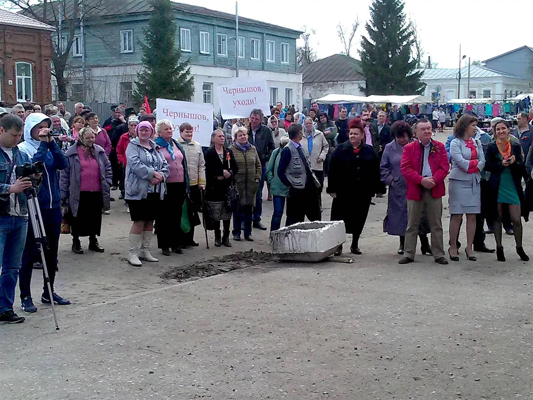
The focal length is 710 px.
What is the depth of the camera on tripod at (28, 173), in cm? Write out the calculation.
Endpoints: (14, 169), (44, 169)
Physical size: about 28.5 cm
Size in pixels = 44 - 14 = 30 px
Depth = focal length * physical size / size in pixels = 710 * 28.5 / 30 = 674.5 cm
